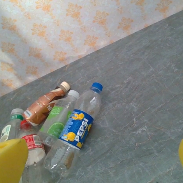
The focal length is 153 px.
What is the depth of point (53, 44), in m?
0.58
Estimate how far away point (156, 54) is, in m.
0.45
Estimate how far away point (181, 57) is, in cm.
40.3
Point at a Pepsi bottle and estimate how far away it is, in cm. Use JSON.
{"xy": [75, 126], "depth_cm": 34.2}
